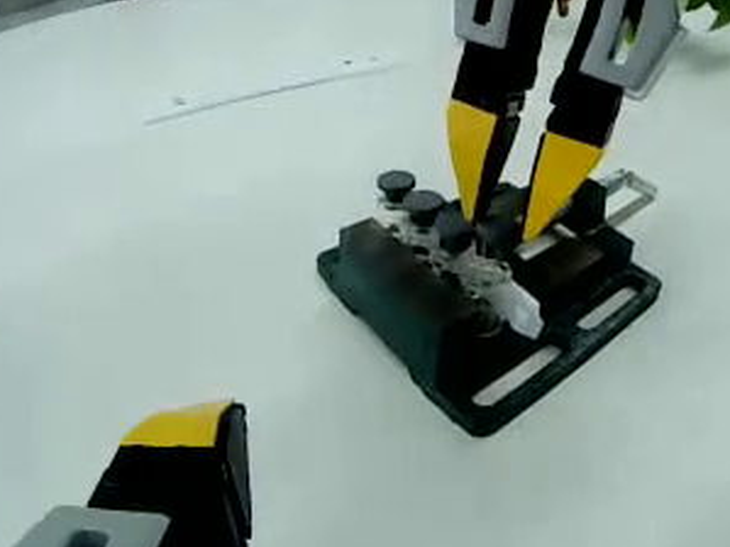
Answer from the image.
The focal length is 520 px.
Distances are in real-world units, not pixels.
> How long would a straight line from point <330, 492> to point <313, 140> be?
Straight line: 29.1 centimetres.
> Any idea how far point <179, 155> is from point <372, 118>?
About 17.2 centimetres apart.
> which one closer to camera, point <675, 357> or point <313, 140>?
Point <675, 357>, I think.
> Would you say point <179, 155> or point <487, 333> is farther from the camera?
I think point <179, 155>.
> Can you tell how far point <638, 155> is from the camera?
39.6 centimetres from the camera.
> closest to cam between point <372, 118> and point <330, 492>?
Point <330, 492>, it seems.
